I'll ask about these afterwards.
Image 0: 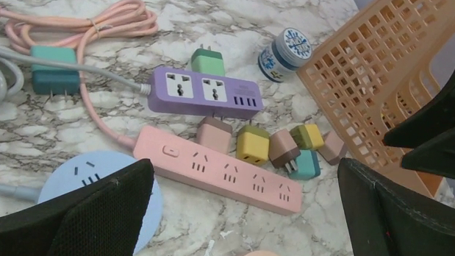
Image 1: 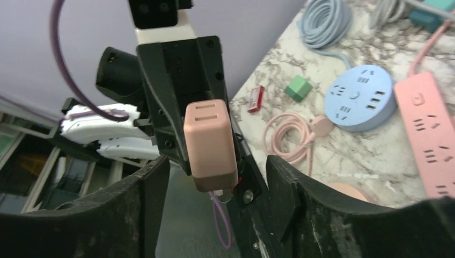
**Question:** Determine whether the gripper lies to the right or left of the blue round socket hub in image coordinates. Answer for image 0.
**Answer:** Right

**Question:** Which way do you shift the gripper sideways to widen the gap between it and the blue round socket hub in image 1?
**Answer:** Left

